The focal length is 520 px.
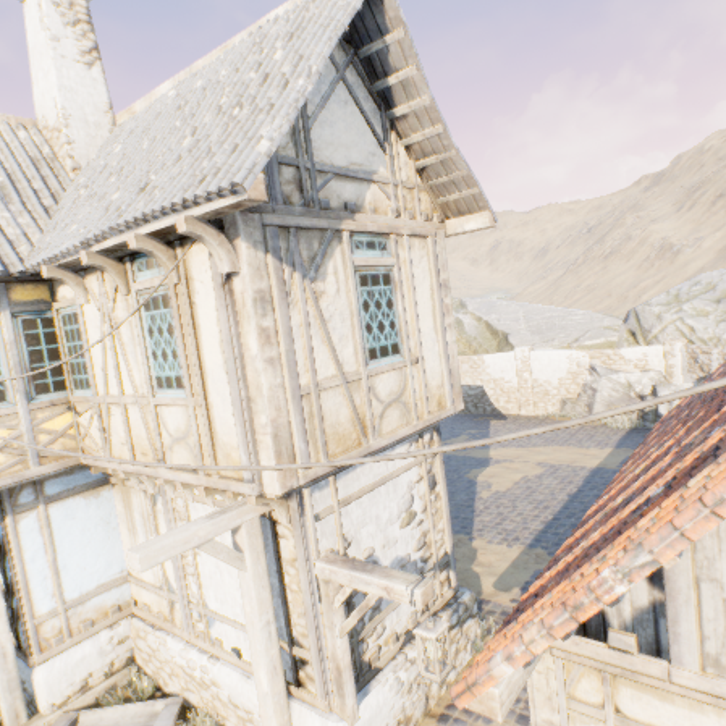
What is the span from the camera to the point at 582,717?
4152 millimetres

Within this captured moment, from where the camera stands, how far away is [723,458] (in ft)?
9.45

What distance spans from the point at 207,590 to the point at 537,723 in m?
5.21

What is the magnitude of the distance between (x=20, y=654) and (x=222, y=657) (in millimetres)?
3491

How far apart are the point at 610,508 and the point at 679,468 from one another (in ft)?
4.82

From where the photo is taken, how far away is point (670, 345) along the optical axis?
64.0 feet

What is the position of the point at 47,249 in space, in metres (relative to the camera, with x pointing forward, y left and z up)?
(7.41, 4.25, 1.55)

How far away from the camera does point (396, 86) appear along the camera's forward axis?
7127mm

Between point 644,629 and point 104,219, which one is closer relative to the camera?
point 644,629

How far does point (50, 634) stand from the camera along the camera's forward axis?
8.76 m

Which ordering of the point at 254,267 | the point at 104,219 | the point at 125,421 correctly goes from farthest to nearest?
the point at 125,421 → the point at 104,219 → the point at 254,267

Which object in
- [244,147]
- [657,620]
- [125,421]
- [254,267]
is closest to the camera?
[657,620]

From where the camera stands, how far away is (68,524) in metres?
8.99

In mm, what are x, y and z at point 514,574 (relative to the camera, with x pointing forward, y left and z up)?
(10680, -3218, -4437)

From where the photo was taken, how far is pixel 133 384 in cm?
711

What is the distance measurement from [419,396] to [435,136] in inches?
151

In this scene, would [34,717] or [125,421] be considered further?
[34,717]

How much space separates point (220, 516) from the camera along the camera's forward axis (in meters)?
6.02

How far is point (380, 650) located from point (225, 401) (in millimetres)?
4149

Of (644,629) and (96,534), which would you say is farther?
(96,534)

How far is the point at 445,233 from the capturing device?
8.61 metres

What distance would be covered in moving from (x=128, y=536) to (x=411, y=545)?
5059 mm

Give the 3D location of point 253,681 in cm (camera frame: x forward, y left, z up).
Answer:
(734, 148, -438)
